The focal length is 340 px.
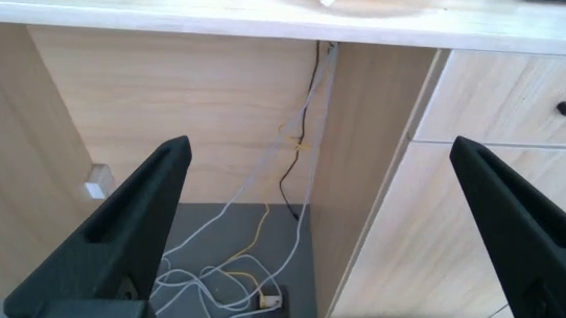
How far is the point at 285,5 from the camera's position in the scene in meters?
0.36

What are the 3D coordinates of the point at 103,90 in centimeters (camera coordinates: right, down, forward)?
(-48.0, -18.5, 98.0)

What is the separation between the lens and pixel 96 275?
0.07m

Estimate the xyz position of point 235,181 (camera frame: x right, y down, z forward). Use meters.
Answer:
(-0.163, 0.082, 1.251)

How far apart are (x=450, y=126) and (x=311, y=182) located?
2.716ft

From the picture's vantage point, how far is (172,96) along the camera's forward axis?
0.99 meters

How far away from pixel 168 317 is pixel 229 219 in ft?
1.19

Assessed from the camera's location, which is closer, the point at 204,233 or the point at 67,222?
the point at 67,222

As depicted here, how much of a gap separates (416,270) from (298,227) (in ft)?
1.92

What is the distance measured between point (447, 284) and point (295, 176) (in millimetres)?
596

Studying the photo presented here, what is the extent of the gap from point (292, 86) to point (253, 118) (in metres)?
0.16

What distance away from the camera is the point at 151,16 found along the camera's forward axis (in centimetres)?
33.3

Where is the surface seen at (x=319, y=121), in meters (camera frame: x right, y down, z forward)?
(0.108, -0.110, 1.045)

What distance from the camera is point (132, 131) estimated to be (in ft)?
3.56

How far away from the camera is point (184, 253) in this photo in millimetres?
1203

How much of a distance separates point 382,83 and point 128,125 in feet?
2.62

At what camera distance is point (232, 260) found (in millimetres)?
1185

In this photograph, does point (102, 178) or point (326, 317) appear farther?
point (102, 178)

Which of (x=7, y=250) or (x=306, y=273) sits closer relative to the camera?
(x=7, y=250)

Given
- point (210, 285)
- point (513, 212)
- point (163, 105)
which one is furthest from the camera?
point (210, 285)

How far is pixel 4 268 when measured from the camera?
0.83m

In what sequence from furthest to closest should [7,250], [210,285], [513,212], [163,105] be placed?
[210,285], [163,105], [7,250], [513,212]

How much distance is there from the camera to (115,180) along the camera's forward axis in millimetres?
1245
